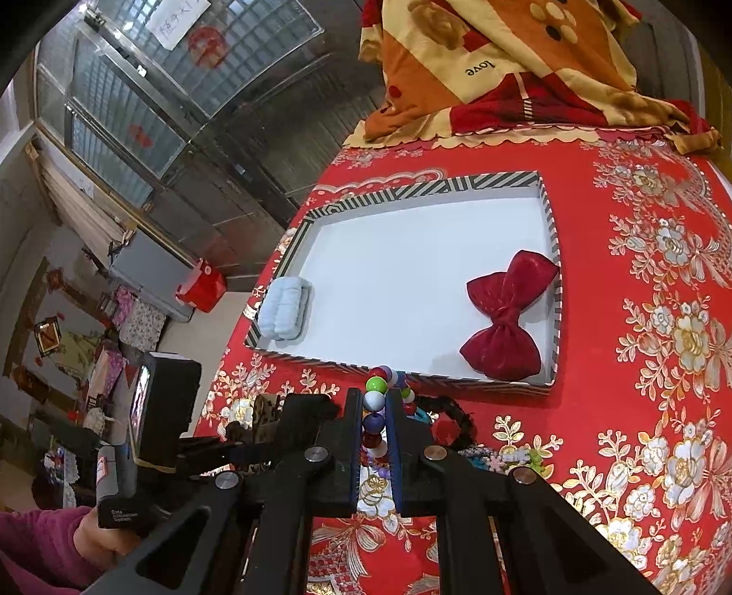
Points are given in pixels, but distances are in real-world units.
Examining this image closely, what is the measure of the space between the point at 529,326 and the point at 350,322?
18.2cm

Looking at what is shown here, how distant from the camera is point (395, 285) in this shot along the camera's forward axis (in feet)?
1.005

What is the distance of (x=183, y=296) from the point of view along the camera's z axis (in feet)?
7.177

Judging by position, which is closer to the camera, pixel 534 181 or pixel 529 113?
pixel 534 181

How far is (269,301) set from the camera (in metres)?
0.339

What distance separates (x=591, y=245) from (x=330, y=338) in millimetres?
295

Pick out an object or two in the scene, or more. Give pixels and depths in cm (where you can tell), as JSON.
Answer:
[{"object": "red bow", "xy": [505, 315], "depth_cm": 20.7}, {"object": "striped tray", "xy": [411, 190], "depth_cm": 34.0}, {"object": "folded blanket", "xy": [505, 62]}]

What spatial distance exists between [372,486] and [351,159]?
0.563 m

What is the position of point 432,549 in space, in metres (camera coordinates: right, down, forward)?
(0.051, 0.187, 0.151)

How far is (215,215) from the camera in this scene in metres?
1.521

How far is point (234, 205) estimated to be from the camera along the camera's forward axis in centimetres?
130.1

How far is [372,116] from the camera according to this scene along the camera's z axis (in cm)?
55.4

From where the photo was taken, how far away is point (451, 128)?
419 millimetres

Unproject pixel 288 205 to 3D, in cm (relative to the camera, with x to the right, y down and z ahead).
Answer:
(-37.1, -44.7, 130.7)

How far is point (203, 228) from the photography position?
69.24 inches

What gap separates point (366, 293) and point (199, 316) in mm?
2625

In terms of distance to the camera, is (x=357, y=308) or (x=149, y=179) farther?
(x=149, y=179)

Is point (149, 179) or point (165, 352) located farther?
point (165, 352)
